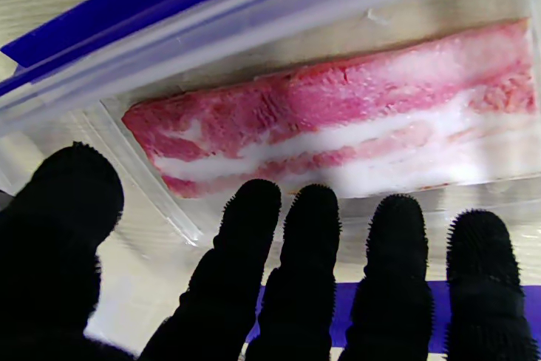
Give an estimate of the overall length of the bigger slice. 0.139m
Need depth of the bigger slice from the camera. 0.131m
